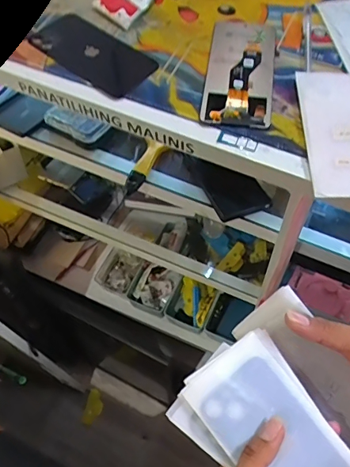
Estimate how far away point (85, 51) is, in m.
0.465
